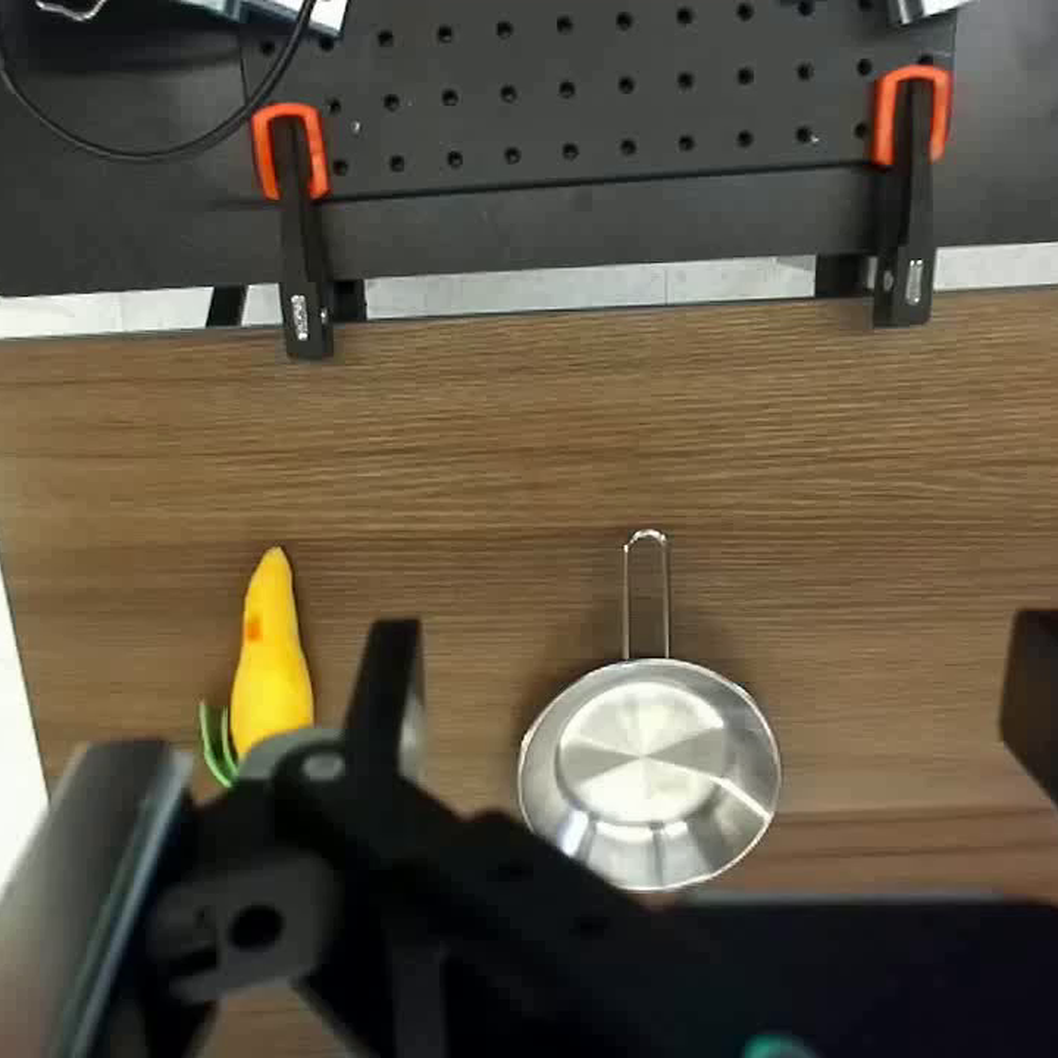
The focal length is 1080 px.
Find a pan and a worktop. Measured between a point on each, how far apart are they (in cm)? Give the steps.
Pan: pixel (648, 773), depth ≈ 57.7 cm
Worktop: pixel (623, 413), depth ≈ 52.2 cm
Gap in the image plane ≈ 18.8 cm
Depth gap = 57.7 - 52.2 = 5.5 cm
Distance = √(gap in the image plane² + depth gap²) = √(18.8² + 5.5²) = 19.6 cm
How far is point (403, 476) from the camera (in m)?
0.54
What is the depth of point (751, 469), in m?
0.53
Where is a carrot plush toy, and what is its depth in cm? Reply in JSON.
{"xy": [272, 653], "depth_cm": 52.9}
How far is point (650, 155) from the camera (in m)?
0.46
